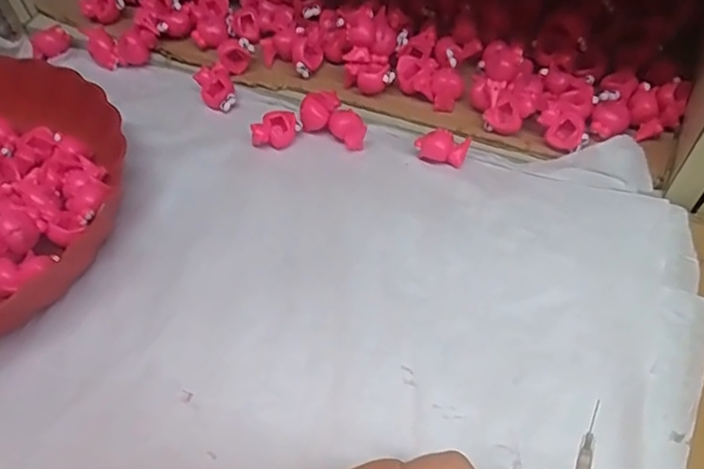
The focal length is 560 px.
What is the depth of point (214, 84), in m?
0.434
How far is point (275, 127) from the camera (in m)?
0.406
